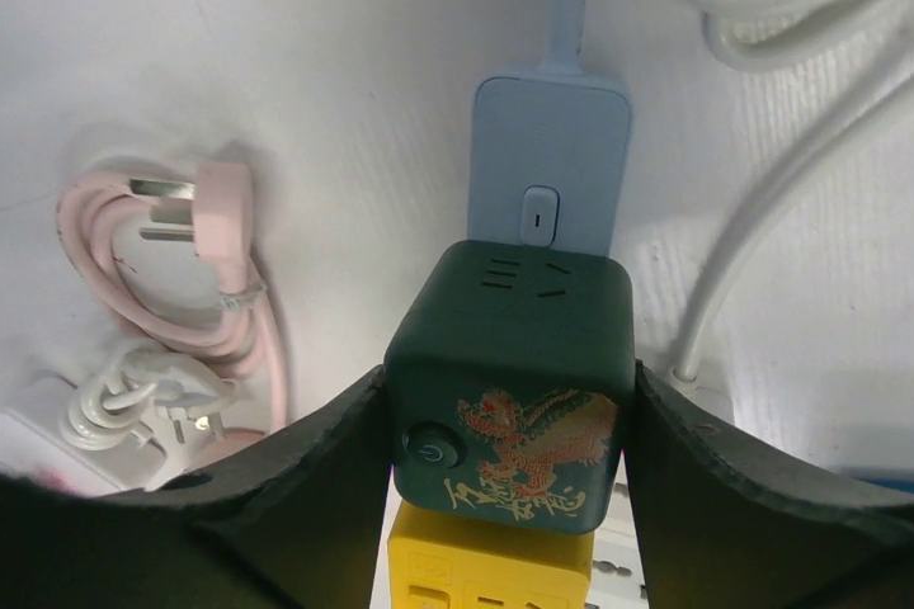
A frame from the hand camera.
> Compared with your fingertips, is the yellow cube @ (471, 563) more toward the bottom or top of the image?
bottom
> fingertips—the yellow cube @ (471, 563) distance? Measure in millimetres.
55mm
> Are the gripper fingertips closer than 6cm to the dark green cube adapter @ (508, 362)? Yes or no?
yes
